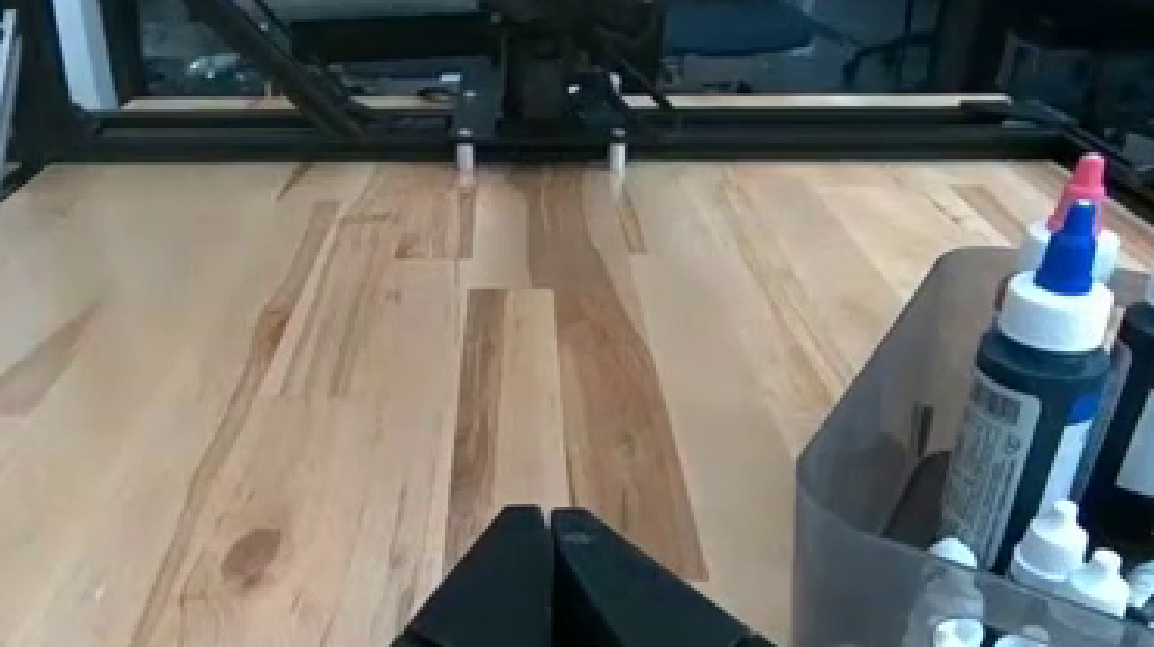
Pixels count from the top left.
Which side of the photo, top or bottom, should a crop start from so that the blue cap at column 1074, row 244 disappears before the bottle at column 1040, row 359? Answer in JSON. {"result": "top"}
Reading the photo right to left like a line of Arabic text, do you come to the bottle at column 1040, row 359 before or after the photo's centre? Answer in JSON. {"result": "before"}
